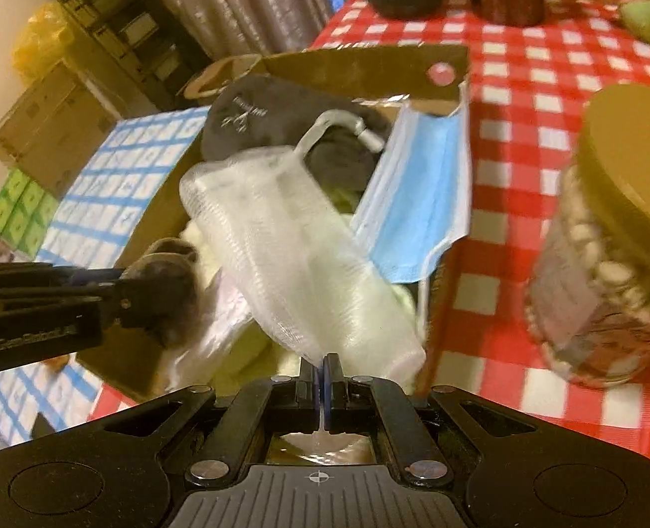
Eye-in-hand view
**Estimate the distance between the camera and the plastic hook at (337,117).
a: 9 inches b: 5 inches**
a: 9 inches

**Need the farther of the spot at pixel (363,110) and the spot at pixel (391,269) from the camera.
a: the spot at pixel (363,110) b: the spot at pixel (391,269)**
a: the spot at pixel (363,110)

**Of the two, the spot at pixel (504,387) and the spot at pixel (191,128), which one is farther back?
a: the spot at pixel (191,128) b: the spot at pixel (504,387)**
a: the spot at pixel (191,128)

**Quick one: depth of the spot at pixel (140,271)?
a: 7 inches b: 10 inches**
a: 7 inches

**I want to know how far the spot at pixel (607,91) is from the camera.
a: 4 inches b: 8 inches c: 24 inches d: 14 inches**
a: 4 inches

